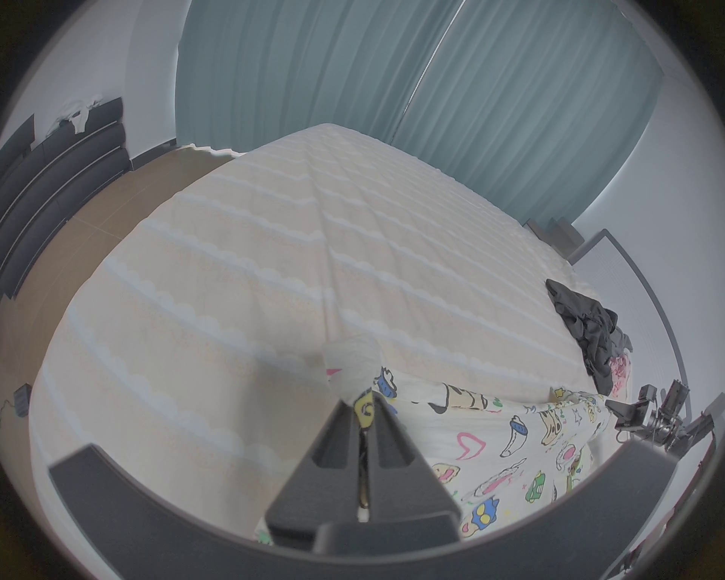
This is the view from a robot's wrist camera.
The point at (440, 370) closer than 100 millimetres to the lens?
no
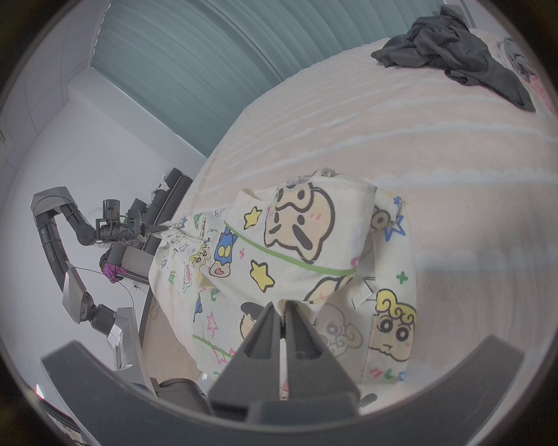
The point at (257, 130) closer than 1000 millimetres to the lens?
yes
